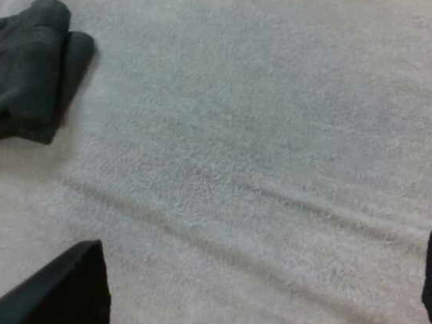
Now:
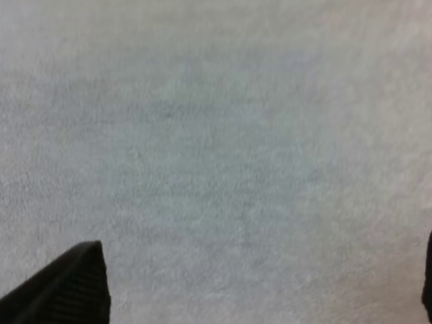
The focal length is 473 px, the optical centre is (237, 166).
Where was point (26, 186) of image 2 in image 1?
[315, 36]
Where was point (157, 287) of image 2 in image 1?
[430, 141]
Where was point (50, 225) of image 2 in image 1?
[334, 71]
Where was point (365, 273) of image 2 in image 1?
out of view
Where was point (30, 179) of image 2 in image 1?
[320, 30]
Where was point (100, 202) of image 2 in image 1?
[383, 59]
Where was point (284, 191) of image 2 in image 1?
out of view
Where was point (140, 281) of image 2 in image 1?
[414, 132]
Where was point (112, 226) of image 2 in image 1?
[392, 81]
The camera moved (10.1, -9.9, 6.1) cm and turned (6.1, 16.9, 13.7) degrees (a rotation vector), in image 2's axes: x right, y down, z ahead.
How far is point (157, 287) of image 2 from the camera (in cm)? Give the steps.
Same point in image 1: (430, 141)
Lens distortion: small
Corrected for the turn = (430, 141) rotated by (-6.1, -16.9, -13.7) degrees = (277, 165)
Disparity in y = 165 - 287 = -122 px
Pixels from centre = 165 - 166 = -1 px
Depth = (focal length * move down - pixels from centre * move ahead) / disparity = (473 * (-9.9) - (-1) * 6.1) / (-122) = (-4682.7 - (-6.1)) / (-122) = -4676.6 / (-122) = 38.3 cm
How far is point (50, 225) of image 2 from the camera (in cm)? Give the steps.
Same point in image 1: (334, 71)
Lens distortion: small
Corrected for the turn = (334, 71) rotated by (-6.1, -16.9, -13.7) degrees = (175, 120)
Disparity in x = 175 - 50 = 125 px
Pixels from centre = 175 - 237 = -62 px
Depth = (focal length * move right - pixels from centre * move ahead) / disparity = (473 * 10.1 - (-62) * 6.1) / 125 = (4777.3 - (-378.2)) / 125 = 5155.5 / 125 = 41.2 cm
